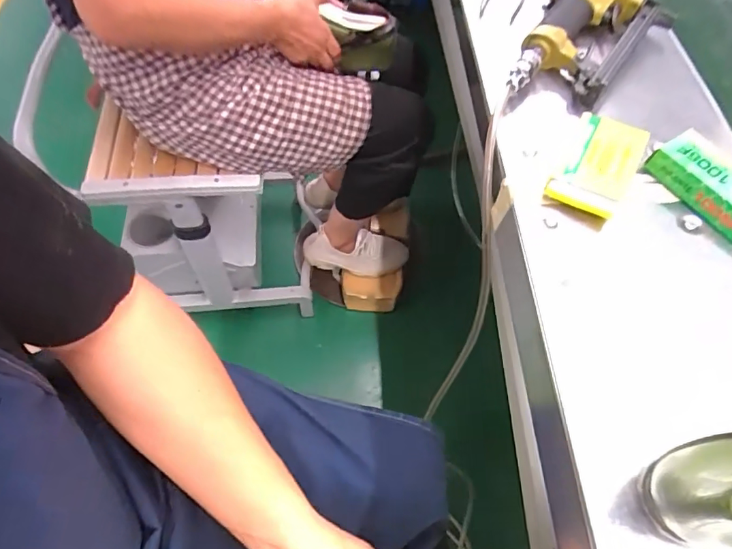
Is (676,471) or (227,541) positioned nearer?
(676,471)

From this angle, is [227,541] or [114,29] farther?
[114,29]

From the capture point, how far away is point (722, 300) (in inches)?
16.27

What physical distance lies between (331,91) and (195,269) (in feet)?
1.54

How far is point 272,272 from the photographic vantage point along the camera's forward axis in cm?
128.4

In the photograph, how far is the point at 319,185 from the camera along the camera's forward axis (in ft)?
4.01

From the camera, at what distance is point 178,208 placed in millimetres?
813

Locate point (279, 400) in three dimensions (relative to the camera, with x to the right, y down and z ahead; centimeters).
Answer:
(-8.8, 12.7, 49.2)

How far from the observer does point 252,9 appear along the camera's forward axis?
610 mm

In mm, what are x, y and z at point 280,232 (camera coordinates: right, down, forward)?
(-227, -111, 1292)

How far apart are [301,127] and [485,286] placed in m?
0.40

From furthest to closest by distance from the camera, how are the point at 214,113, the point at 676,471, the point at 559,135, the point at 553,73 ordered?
1. the point at 214,113
2. the point at 553,73
3. the point at 559,135
4. the point at 676,471

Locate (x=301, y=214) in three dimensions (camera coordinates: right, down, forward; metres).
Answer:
(-0.170, -0.157, 1.283)

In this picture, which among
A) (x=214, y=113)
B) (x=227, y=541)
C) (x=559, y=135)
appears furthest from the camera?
(x=214, y=113)

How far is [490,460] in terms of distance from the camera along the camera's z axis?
137.1 cm

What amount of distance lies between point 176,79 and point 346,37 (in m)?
0.27

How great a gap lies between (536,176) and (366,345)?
787mm

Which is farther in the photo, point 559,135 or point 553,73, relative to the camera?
point 553,73

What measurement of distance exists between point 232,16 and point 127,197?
366 millimetres

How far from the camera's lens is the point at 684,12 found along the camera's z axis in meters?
0.68

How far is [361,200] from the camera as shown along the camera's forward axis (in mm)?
947

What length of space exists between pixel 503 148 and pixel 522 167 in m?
0.03

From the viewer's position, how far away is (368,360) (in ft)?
3.81
